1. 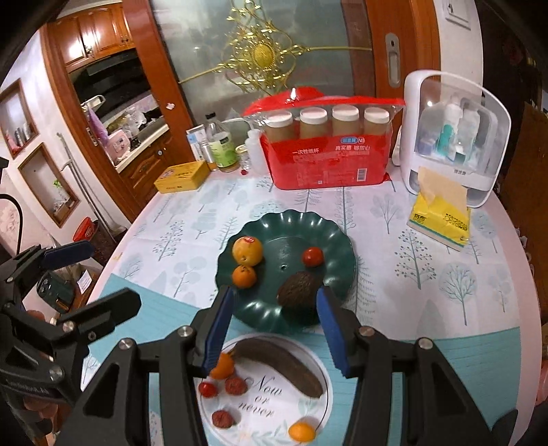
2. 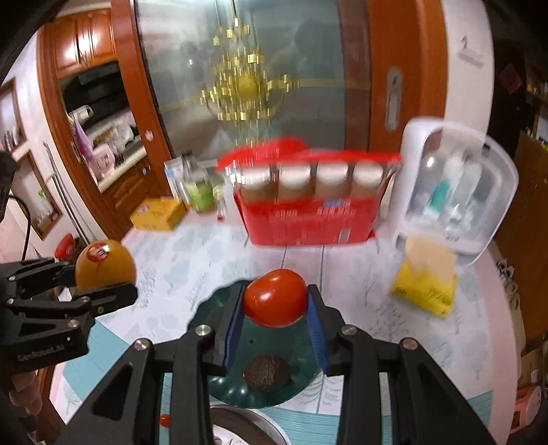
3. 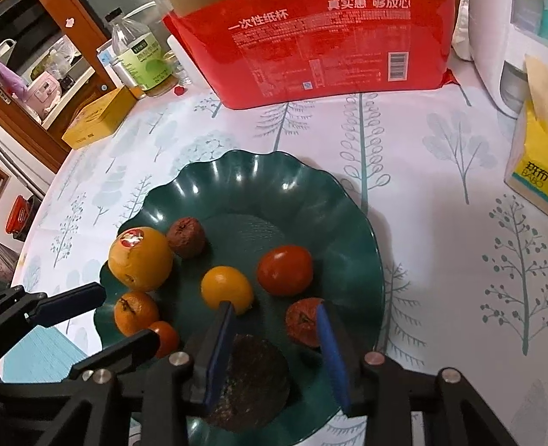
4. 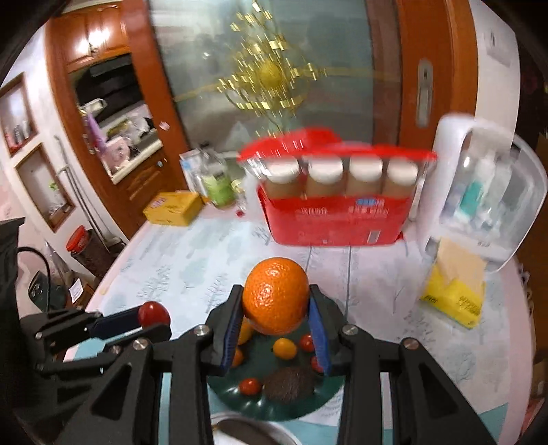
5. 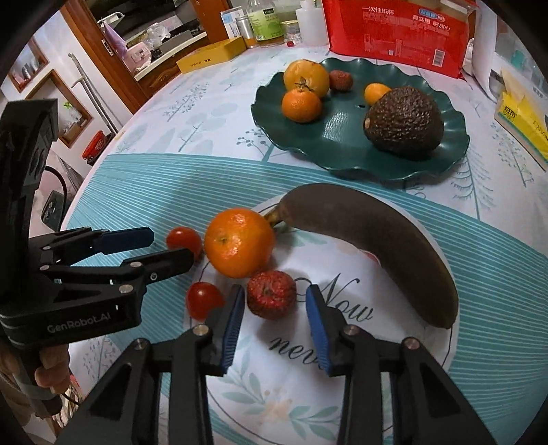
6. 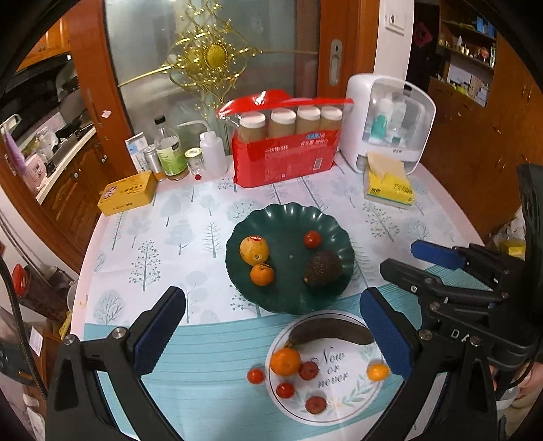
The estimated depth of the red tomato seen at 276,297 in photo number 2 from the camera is 11 centimeters.
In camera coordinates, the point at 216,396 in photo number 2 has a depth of 24 centimeters.
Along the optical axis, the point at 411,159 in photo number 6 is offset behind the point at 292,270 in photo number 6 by 12 centimeters.
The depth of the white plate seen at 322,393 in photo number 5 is 10 centimeters.
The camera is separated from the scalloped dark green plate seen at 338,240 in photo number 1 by 36 centimeters.
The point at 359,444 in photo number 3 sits 12 centimeters from the camera.
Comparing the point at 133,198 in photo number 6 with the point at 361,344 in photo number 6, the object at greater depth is the point at 133,198 in photo number 6.
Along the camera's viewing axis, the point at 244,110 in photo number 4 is 47 centimeters out.
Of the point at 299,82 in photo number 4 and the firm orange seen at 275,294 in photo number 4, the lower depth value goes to the firm orange seen at 275,294 in photo number 4.
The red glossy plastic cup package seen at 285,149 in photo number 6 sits 45 centimeters from the camera.
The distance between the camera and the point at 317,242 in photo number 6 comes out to 40 centimeters.
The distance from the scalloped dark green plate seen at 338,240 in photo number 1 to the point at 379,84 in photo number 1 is 44 centimeters.
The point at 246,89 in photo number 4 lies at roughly 42 centimeters from the camera.
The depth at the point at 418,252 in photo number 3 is 17 centimeters.
